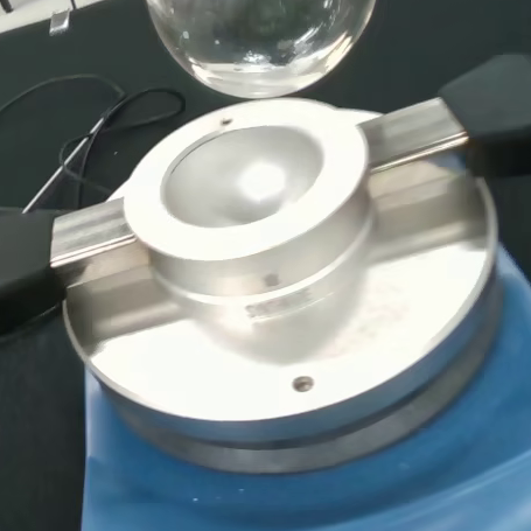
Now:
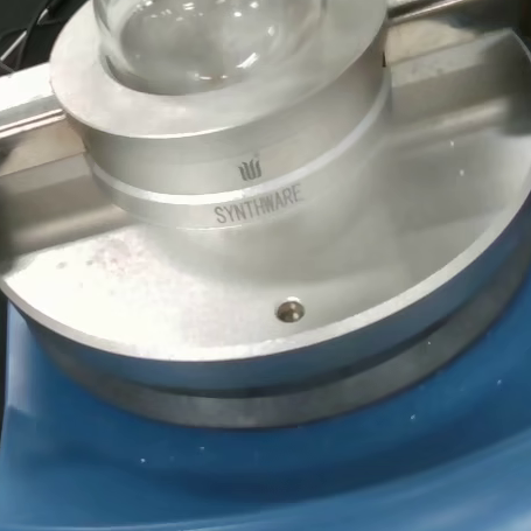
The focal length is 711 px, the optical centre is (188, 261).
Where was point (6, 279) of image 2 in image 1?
[91, 359]
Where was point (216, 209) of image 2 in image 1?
[247, 307]
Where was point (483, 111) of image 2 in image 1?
[446, 232]
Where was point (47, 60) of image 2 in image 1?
[103, 162]
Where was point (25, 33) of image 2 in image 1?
[85, 140]
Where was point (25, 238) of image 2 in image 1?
[104, 327]
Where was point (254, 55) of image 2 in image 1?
[274, 193]
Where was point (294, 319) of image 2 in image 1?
[306, 389]
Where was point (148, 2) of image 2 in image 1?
[195, 153]
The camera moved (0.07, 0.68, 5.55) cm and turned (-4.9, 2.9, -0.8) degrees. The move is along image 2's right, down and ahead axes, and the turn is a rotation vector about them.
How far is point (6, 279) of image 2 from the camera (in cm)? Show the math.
Same point in image 1: (91, 359)
Lens distortion: small
Corrected for the turn = (91, 359) rotated by (4.9, -2.9, 0.8) degrees = (54, 297)
Disparity in x = 54 - 6 = 48 px
Pixels from centre = 54 - 188 = -134 px
Depth = (focal length · move right - pixels from centre · move ahead) / disparity = (711 · 0.07 - (-134) · 5.55) / 48 = (49.77 - (-743.7)) / 48 = 793.47 / 48 = 16.5 cm
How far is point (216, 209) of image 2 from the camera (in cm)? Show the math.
Same point in image 1: (247, 307)
Lens distortion: small
Corrected for the turn = (247, 307) rotated by (4.9, -2.9, 0.8) degrees = (211, 247)
Disparity in y = 247 - 209 = 38 px
Pixels from centre = 247 - 261 = -14 px
Depth = (focal length · move down - pixels from centre · move ahead) / disparity = (711 · 0.68 - (-14) · 5.55) / 38 = (483.48 - (-77.7)) / 38 = 561.18 / 38 = 14.8 cm
